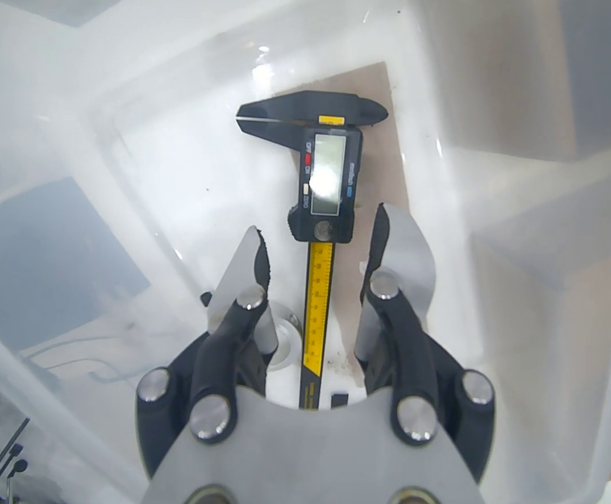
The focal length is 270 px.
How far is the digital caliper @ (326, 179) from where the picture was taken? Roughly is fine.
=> 123 millimeters
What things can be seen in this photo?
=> A digital caliper in a translucent bin, a round clear or silvery item partly hidden beside it, and the gripper's two fingers.
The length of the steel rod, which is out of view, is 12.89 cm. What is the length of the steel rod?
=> The steel rod is 12.89 cm long.
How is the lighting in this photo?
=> The lighting is bright, with glare on the caliper's screen and shiny reflections on the bin.
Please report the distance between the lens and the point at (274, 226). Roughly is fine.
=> 160 millimeters
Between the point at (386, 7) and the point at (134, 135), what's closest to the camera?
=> The point at (386, 7)
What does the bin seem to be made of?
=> Translucent plastic
